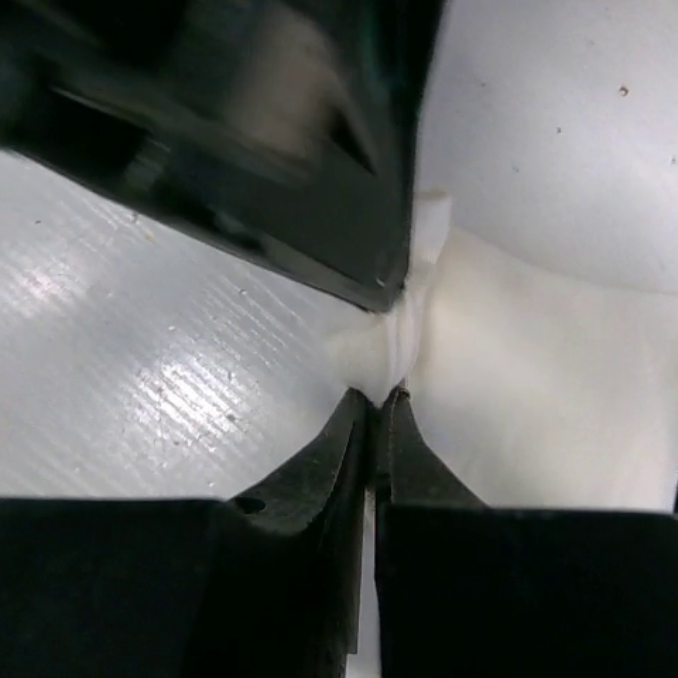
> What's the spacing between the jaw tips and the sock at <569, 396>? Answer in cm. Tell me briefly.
I estimate 5.5cm.
